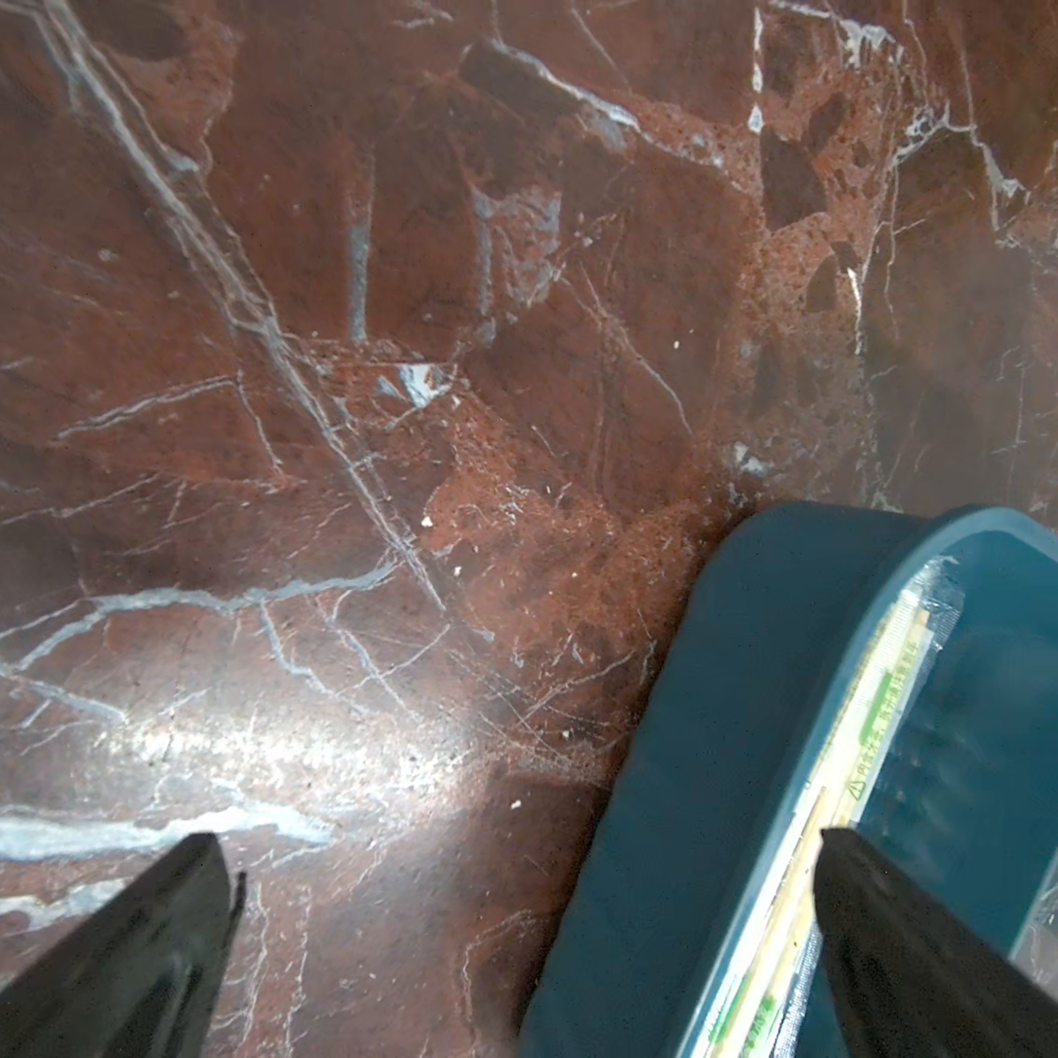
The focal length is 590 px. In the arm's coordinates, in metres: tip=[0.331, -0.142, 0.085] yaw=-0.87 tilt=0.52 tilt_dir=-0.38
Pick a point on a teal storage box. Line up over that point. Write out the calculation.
Teal storage box: pixel (1001, 743)
Spot straight below the gripper: (396, 668)
Error right in the image: about 0.223 m
Error up in the image: about -0.058 m
Image right, in the arm's axes = (cos(yaw), sin(yaw)) = (cos(-0.87), sin(-0.87)) = (0.645, -0.764)
Image up, in the arm's axes = (-sin(yaw), cos(yaw)) = (0.764, 0.645)
Move = error right * image right + error up * image up = 0.223 * (0.645, -0.764) + (-0.058) * (0.764, 0.645) = (0.100, -0.208) m
Goal = tip + move = (0.331, -0.142) + (0.100, -0.208) = (0.431, -0.350) m
Length of the move = sqrt(0.100^2 + (-0.208)^2) = 0.231 m
Lined up before the move (within 0.02 m)? 0.231 >= 0.02, so no
